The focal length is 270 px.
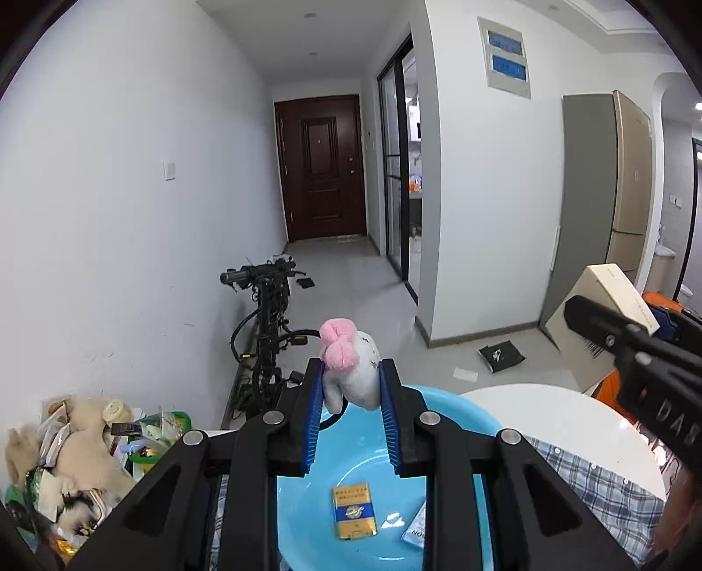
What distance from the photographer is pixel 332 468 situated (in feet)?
1.09

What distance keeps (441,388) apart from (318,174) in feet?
10.85

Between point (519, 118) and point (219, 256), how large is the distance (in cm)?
193.5

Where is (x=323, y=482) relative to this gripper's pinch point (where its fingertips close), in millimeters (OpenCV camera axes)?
(-40, 227, 185)

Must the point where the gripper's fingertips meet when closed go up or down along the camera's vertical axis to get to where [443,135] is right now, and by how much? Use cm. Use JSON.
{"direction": "up", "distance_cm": 84.7}

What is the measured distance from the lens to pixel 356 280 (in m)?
2.74

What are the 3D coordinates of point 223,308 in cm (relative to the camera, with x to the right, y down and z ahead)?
(-75.2, 7.1, 146.5)

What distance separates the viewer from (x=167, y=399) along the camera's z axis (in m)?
0.78

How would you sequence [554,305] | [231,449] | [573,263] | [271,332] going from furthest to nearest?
[554,305]
[573,263]
[271,332]
[231,449]

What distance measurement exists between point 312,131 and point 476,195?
115.94 inches

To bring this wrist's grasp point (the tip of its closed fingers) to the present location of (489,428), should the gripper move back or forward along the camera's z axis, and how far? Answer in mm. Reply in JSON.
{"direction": "forward", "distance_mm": 158}

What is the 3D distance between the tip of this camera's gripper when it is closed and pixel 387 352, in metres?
1.66

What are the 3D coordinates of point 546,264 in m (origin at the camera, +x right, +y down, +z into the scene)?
(1.367, -0.225, 1.520)

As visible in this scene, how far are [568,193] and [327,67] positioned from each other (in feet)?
9.78

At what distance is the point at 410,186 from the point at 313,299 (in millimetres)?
1437

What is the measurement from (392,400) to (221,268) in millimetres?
1605

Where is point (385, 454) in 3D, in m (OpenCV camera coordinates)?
(0.054, 0.247, 0.371)

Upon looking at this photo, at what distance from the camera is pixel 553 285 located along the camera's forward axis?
1535 millimetres

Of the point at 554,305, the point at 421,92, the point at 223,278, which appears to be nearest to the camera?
the point at 223,278

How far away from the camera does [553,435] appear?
1.191ft

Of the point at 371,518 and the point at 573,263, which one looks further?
the point at 573,263

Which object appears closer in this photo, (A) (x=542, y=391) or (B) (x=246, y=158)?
(A) (x=542, y=391)

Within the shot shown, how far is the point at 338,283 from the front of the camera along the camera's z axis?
8.847ft

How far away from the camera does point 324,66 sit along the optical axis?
7.808 ft

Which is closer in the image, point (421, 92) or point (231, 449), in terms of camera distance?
point (231, 449)

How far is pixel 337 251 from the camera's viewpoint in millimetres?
3545

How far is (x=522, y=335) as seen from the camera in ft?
5.63
